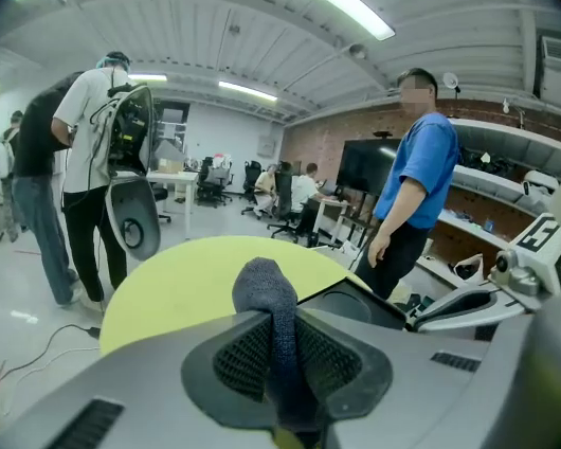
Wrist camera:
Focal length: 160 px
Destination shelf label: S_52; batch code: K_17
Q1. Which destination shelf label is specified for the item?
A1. The specified destination shelf label is S_52.

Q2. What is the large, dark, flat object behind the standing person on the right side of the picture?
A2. It is a large black display screen.

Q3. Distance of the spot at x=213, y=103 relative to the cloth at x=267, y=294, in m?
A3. 5.32

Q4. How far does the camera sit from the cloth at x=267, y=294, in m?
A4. 0.10

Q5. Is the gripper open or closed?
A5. The gripper is closed around an item.

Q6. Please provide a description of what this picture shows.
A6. The picture shows a wide-angle view of an indoor workspace with a rounded yellow-green tabletop, a gripper in the foreground, and several people standing or seated among desks, chairs and shelves.

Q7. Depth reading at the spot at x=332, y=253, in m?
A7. 1.50

